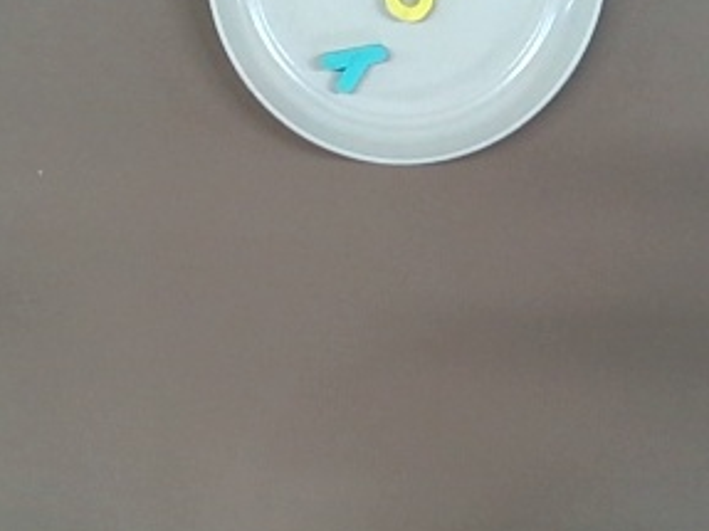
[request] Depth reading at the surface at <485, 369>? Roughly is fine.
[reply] 22 inches
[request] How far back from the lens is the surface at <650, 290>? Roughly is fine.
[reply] 22 inches
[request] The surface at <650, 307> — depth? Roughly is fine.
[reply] 22 inches
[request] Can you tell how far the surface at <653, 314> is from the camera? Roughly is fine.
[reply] 22 inches
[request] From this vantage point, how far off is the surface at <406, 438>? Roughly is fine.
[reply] 23 inches
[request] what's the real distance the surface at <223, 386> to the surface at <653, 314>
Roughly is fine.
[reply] 10 inches
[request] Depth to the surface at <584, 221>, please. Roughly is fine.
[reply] 21 inches
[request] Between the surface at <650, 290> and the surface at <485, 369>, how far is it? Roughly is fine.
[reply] 4 inches
